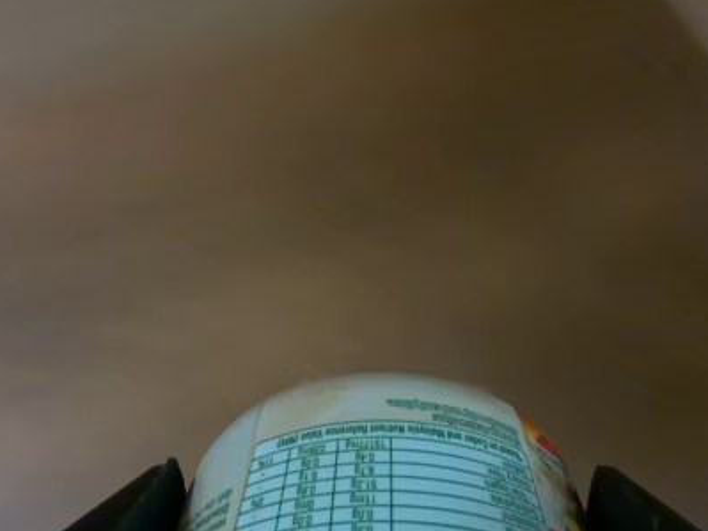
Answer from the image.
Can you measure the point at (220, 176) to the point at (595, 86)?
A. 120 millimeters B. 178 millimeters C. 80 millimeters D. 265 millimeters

D

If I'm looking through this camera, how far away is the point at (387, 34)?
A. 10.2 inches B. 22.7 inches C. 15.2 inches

C

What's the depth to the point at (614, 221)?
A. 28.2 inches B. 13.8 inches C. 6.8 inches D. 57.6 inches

B

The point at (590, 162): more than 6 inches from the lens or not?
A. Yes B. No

A

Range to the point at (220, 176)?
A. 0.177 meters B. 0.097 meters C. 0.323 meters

C

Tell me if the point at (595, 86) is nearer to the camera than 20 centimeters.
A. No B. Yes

A

